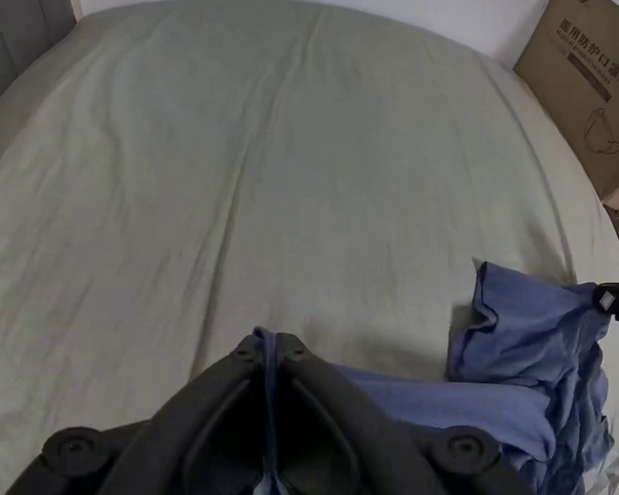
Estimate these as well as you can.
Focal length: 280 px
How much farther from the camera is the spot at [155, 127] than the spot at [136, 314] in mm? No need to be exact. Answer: By about 78 millimeters.
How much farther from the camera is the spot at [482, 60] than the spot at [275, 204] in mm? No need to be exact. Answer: By about 375 millimeters.
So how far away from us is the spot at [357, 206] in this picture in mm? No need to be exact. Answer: It's about 272 millimeters away.
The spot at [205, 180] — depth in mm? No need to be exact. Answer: About 249 millimeters.
